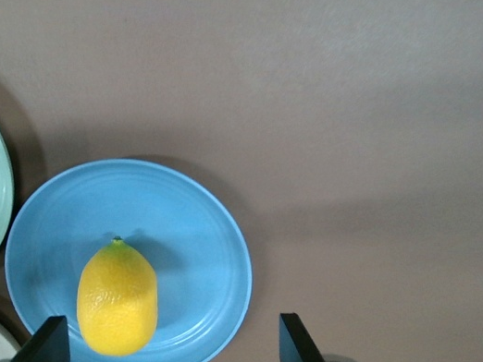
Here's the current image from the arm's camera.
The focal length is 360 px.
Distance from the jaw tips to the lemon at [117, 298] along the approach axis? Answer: around 87 mm
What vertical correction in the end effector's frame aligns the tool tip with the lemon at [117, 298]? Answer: down 28 mm
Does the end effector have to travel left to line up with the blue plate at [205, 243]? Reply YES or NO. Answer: NO
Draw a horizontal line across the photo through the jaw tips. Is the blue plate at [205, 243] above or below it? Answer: above
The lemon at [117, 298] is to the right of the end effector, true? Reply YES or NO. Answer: NO
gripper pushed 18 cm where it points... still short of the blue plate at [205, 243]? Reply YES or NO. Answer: NO
